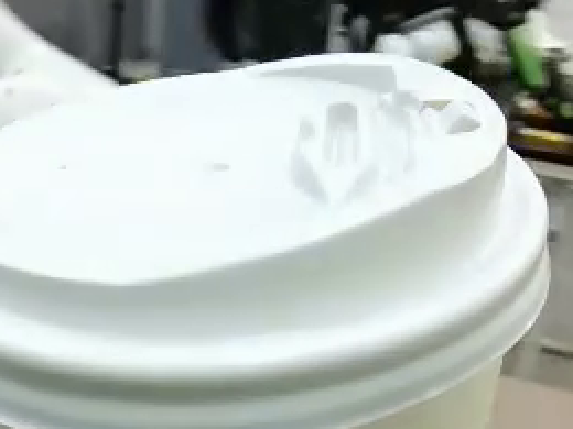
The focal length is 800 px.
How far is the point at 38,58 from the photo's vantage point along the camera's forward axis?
0.688 meters

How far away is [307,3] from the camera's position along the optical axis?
3.006m

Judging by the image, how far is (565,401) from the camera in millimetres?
750

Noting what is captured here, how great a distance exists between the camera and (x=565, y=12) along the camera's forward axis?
5.888 meters

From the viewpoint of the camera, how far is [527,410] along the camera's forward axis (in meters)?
0.727

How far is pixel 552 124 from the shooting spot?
87.53 inches
